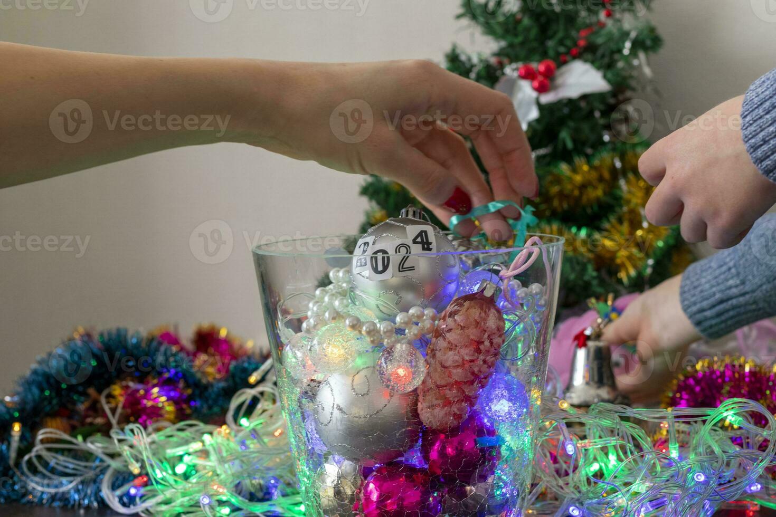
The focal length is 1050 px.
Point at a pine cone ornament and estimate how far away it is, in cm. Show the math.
Position in the image: (460, 359)
Opposite edges: (434, 429), (491, 284)
Span in pixels = √((491 - 434)² + (429 - 284)²) = 156 px
Physical span ≈ 8.9 cm
Distance from the camera = focal length × physical span / span in pixels = 1050 × 8.9 / 156 = 59.9 cm
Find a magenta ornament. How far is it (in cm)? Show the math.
Position in the image: (461, 449)
Opposite edges: (427, 462), (495, 436)
Span in pixels = √((495 - 427)² + (462 - 436)²) = 73 px
Physical span ≈ 4.2 cm
Distance from the camera = focal length × physical span / span in pixels = 1050 × 4.2 / 73 = 60.4 cm
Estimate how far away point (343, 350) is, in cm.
61.2
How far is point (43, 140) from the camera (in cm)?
72.1
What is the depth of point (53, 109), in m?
0.702
